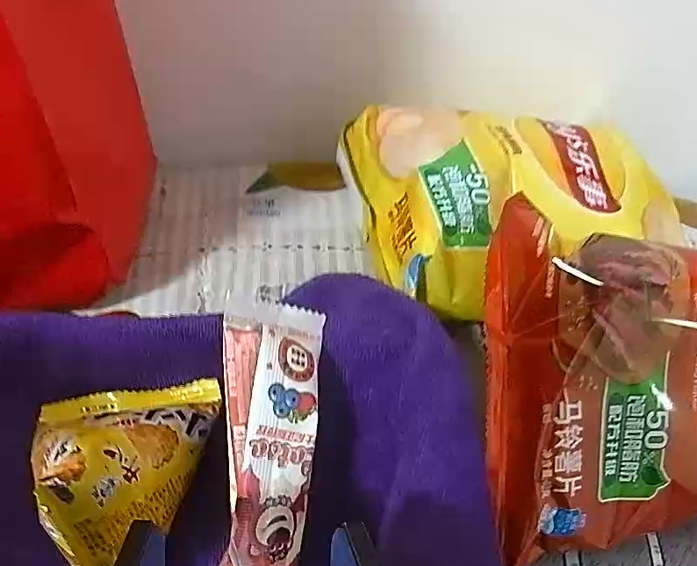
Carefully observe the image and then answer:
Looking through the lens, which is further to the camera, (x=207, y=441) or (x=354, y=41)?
(x=354, y=41)

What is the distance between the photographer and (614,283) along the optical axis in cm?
16.2

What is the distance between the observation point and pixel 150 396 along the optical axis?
6.97 inches

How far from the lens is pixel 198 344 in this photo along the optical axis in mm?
180

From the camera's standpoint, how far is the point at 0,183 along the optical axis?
0.507 feet

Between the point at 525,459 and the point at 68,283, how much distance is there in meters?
0.184

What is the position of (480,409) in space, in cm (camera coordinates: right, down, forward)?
(4.3, 3.9, 16.7)

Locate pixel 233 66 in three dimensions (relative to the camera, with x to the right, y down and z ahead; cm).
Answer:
(-5.4, -11.5, 26.2)

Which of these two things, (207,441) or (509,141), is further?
(509,141)

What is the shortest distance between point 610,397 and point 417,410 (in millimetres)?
64

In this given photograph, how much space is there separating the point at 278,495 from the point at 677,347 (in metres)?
0.139

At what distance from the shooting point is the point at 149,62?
9.84 inches

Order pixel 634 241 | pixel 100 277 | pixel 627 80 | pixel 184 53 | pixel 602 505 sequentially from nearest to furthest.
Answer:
pixel 602 505
pixel 634 241
pixel 100 277
pixel 184 53
pixel 627 80

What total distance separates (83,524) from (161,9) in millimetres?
231

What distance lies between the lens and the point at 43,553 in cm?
14.7

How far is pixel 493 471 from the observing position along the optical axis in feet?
0.511

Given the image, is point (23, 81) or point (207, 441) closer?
point (23, 81)

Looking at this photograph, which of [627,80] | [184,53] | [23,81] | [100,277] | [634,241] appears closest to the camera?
[23,81]

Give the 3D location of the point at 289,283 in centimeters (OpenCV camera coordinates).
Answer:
(-2.7, 0.0, 24.4)

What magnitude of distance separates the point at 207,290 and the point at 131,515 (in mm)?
123

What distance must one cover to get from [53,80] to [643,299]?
0.201m

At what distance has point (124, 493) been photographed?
0.128 m

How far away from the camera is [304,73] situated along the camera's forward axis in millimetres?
271
